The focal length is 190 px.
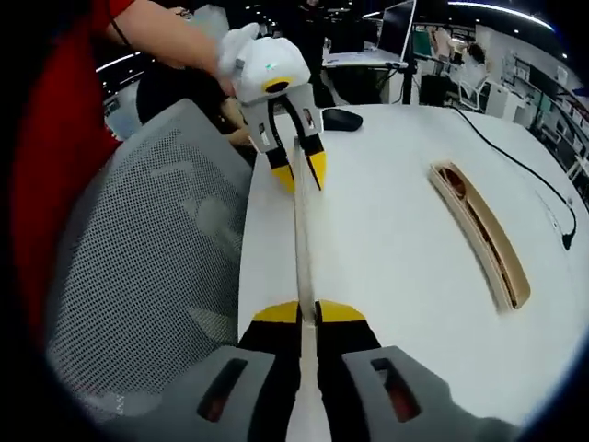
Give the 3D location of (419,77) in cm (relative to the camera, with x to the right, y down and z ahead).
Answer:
(122.6, -146.2, 141.5)

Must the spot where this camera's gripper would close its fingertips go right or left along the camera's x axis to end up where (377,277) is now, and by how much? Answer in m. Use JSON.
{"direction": "right", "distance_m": 0.062}

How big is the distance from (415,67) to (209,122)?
0.749 metres

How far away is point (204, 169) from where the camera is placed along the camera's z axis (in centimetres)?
24.6

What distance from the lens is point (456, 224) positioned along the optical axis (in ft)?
0.636

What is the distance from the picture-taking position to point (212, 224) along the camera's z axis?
9.34 inches

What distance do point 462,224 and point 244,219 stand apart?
31.0 cm

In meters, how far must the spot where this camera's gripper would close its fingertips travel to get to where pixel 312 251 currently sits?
0.081

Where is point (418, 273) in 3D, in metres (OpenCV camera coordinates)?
(0.118, 0.060, 0.170)

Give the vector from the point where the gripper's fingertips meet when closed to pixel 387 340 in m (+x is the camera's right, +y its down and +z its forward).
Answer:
(0.064, 0.057, 0.009)

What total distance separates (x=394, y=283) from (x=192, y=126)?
328mm

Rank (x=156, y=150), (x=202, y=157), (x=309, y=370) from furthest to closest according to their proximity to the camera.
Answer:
(x=202, y=157)
(x=156, y=150)
(x=309, y=370)

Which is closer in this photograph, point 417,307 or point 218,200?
point 417,307

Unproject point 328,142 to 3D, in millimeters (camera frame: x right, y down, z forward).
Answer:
(45, -135, 343)

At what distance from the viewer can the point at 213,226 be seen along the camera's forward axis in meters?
0.240

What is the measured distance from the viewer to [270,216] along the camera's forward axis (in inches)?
9.80

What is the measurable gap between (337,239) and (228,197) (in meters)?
0.172

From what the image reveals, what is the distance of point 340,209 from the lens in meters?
0.239

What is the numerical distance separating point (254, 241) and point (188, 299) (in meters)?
0.107

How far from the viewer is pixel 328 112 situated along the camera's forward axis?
36.6 cm

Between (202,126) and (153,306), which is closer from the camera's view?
(153,306)

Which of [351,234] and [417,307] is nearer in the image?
[417,307]

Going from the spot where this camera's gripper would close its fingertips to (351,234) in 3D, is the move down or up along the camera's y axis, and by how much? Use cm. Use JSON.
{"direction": "up", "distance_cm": 3.3}

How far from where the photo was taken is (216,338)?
0.178 metres

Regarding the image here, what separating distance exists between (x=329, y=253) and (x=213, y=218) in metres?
0.159

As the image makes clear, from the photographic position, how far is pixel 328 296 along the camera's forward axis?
175 millimetres

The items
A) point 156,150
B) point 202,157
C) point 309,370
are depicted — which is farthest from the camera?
point 202,157
